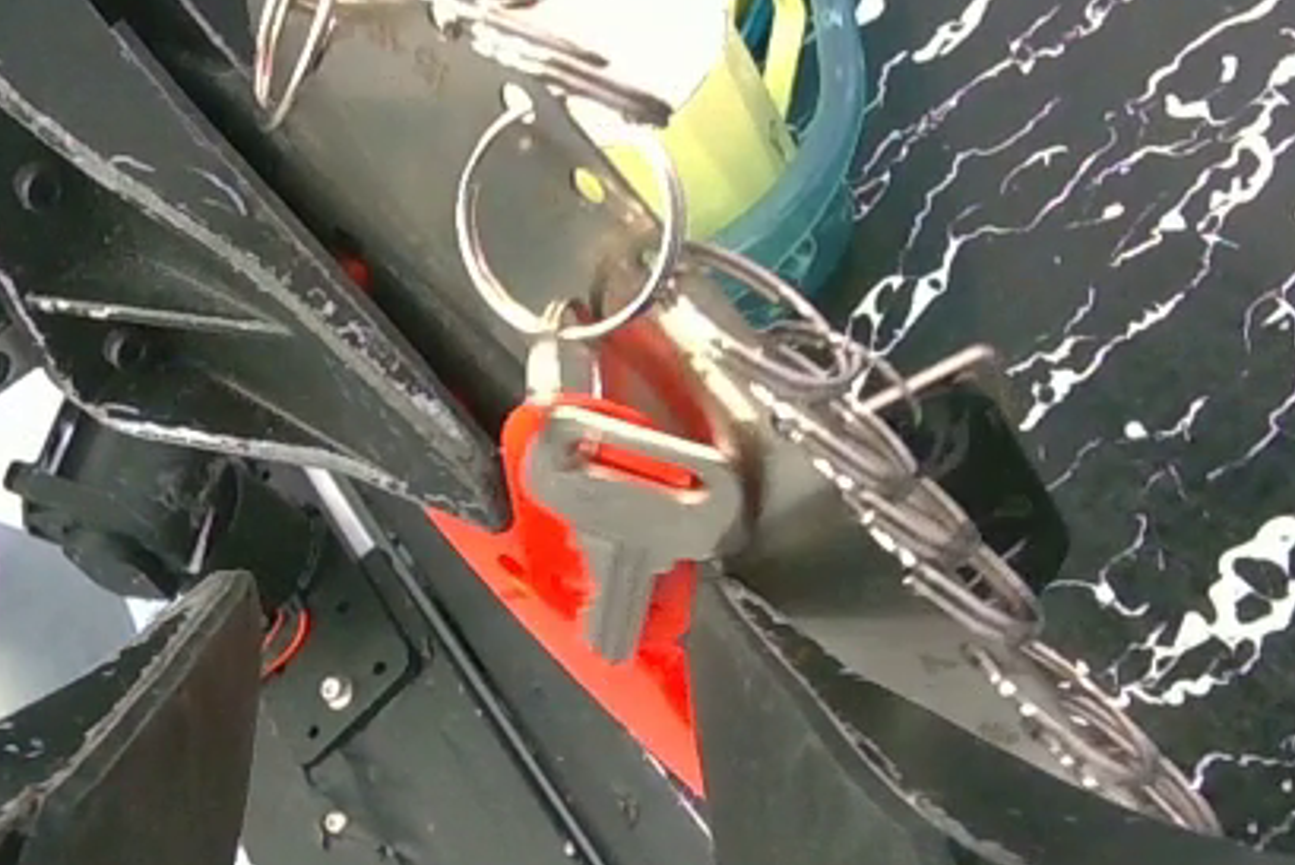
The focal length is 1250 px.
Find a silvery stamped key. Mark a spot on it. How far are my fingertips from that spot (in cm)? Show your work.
Where the fingertips would meet: pixel (472, 606), depth: about 14.9 cm
Silvery stamped key: pixel (653, 508), depth: about 13.6 cm
Ahead = object depth - fingertip depth = 13.6 - 14.9 = -1.3 cm
Right of the fingertips: about 2.0 cm
Down from the fingertips: about -1.2 cm
Total distance = sqrt(ahead^2 + right^2 + down^2) = sqrt((-1.3)^2 + 2.0^2 + (-1.2)^2) = 2.7 cm
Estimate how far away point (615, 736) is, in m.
0.46
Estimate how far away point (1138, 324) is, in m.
0.42
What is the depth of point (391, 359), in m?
0.15
